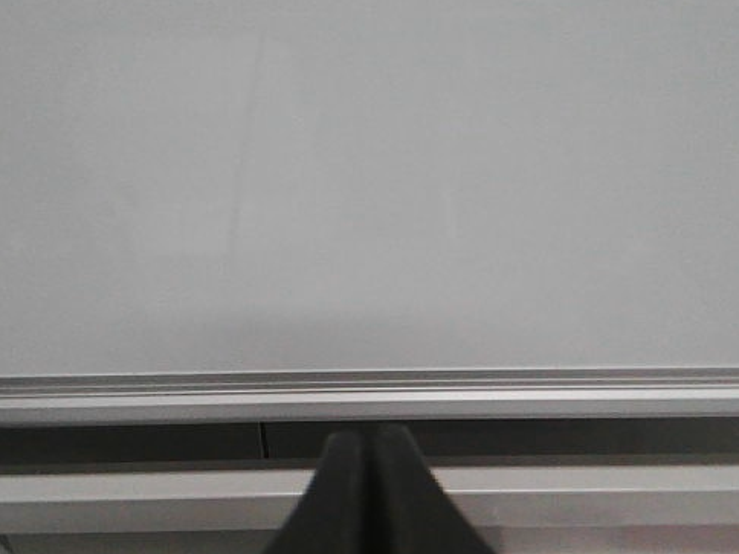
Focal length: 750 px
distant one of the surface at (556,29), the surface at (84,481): The surface at (84,481)
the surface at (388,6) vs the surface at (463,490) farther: The surface at (463,490)
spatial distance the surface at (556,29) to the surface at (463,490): 17 cm
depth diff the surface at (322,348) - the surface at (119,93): 4 cm
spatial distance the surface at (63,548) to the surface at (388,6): 25 cm
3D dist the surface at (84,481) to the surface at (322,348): 11 cm
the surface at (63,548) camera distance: 32 cm
